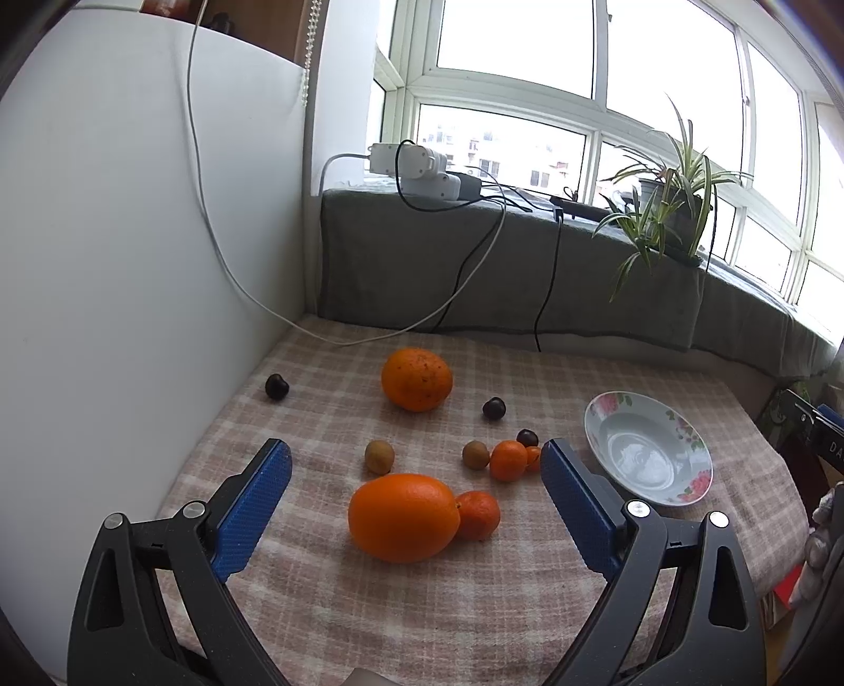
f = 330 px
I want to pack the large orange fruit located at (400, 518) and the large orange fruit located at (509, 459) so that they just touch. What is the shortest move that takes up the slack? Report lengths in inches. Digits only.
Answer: 3.0
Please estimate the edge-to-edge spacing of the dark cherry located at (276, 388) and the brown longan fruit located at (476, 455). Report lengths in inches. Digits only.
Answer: 7.7
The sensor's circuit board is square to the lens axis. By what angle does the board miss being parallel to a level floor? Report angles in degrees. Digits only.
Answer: 60
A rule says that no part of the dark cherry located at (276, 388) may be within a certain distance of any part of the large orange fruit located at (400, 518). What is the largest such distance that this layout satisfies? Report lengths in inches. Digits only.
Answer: 6.9
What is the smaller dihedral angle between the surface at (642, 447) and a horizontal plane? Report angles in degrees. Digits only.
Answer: 3
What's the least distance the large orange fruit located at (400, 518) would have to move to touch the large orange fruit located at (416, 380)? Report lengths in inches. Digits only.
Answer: 4.8
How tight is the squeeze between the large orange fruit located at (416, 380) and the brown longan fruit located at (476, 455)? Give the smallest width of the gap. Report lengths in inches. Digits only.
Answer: 2.2
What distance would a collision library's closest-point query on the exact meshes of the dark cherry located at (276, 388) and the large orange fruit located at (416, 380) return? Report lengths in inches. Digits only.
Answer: 4.2
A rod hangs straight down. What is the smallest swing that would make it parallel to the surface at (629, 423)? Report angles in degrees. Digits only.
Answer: 65
